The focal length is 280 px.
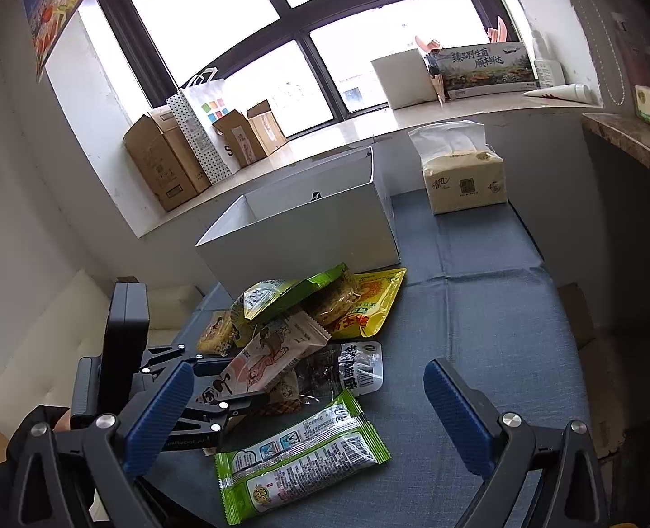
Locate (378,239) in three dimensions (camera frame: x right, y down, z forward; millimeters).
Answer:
(69, -31, 353)

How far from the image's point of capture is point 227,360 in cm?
27.3

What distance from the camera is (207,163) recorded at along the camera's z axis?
0.920 meters

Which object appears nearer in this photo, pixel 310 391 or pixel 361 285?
pixel 310 391

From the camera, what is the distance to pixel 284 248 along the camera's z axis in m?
0.381

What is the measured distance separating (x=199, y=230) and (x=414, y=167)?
24.74 inches

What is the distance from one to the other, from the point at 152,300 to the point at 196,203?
0.539 metres

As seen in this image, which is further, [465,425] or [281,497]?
[281,497]

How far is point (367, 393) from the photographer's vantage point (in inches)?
8.65

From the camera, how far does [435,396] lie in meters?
0.094

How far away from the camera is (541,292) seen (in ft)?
0.751

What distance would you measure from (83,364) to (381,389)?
10.92 inches

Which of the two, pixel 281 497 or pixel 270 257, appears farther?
pixel 270 257

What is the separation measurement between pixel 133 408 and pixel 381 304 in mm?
259

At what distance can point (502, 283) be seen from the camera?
26.4cm

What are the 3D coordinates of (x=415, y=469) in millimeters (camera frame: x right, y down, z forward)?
(71, 151, 159)

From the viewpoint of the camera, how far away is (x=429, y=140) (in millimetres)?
404

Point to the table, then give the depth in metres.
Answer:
(469, 285), 0.283 metres
